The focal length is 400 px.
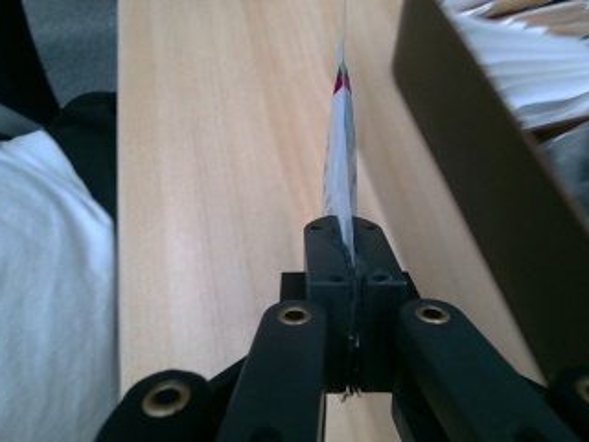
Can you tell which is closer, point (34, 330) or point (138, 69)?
point (34, 330)

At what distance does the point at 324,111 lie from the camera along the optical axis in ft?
0.726

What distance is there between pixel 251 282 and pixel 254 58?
0.476 feet

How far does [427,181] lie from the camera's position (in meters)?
0.195

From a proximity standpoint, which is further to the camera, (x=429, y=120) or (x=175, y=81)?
(x=175, y=81)

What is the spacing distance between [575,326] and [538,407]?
97 mm

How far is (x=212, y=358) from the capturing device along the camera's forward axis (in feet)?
0.529

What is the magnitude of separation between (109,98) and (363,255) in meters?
0.282

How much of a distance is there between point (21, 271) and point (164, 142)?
94 millimetres

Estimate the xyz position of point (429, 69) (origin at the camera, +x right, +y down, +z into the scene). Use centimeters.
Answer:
(6.3, -7.0, 18.2)

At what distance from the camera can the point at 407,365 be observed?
0.071 m

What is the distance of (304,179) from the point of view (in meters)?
0.200

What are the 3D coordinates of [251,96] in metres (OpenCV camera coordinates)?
(-0.025, -0.071, 0.230)

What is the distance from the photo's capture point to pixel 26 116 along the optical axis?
1.321ft

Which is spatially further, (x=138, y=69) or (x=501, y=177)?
(x=138, y=69)

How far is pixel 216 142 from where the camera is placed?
215mm

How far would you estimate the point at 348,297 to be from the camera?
0.079m
